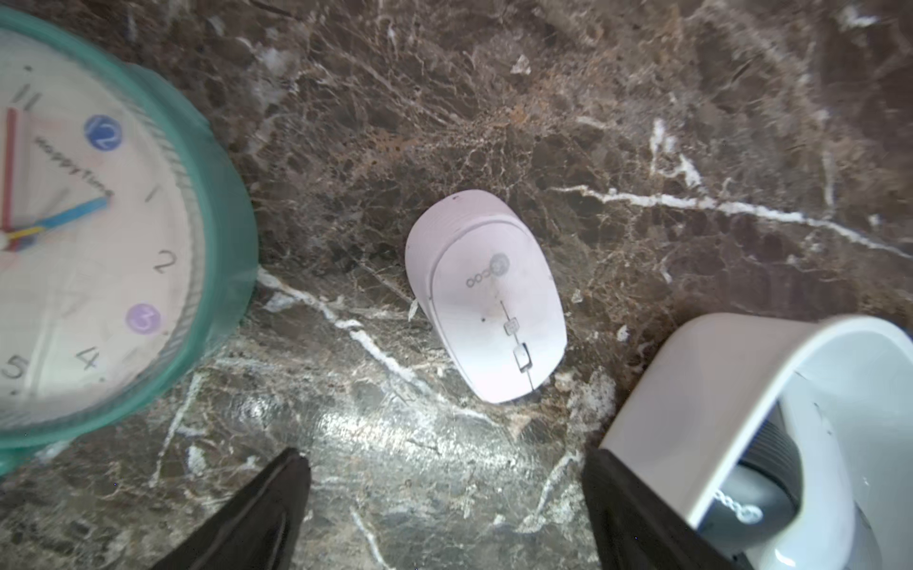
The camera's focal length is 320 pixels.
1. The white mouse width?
5.7 cm
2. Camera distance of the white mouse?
13.1 cm
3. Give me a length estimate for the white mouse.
9.7 cm
